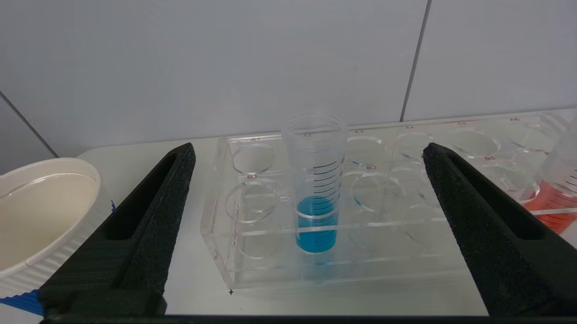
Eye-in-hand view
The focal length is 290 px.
Q: How far away does point (x=271, y=69) sit from the point where this was shot, in cm? Roughly is fine. Digits only.
A: 28
Q: what depth is point (x=217, y=42) at
Report lengths in cm. Roughly is fine. Digits only.
A: 26
Q: Camera-to-point (x=427, y=26) range, in cm? Roughly is fine. Digits only.
A: 26
Q: For this photo, is point (x=528, y=102) or point (x=360, y=13) closer to the camera?
A: point (x=360, y=13)
Q: how far is point (x=99, y=77) from point (x=217, y=42) in real life
Report lengths in cm. Roughly is fine. Digits only.
A: 12
Q: Distance of point (x=278, y=97) from the lens, in cm? Roughly is fine. Digits only.
A: 30
